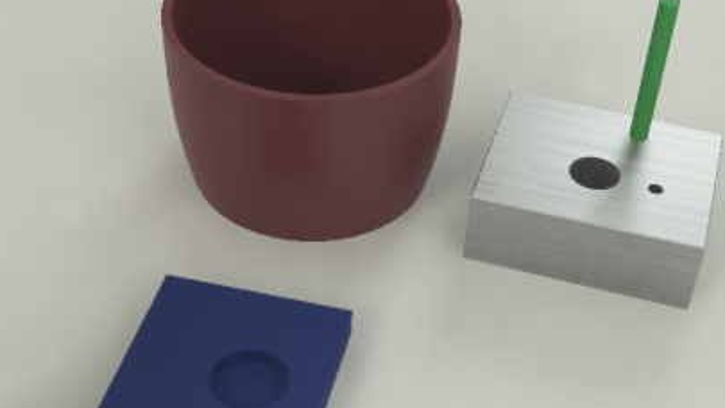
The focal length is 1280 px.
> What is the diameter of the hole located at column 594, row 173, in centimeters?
1.6 centimeters
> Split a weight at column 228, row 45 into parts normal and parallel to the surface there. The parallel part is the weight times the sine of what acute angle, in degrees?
84 deg
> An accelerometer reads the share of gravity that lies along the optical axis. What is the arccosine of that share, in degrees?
49 deg
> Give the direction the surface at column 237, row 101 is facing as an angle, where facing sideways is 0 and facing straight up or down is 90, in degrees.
0 deg
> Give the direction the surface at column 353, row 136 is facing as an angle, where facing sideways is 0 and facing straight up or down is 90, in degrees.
1 deg
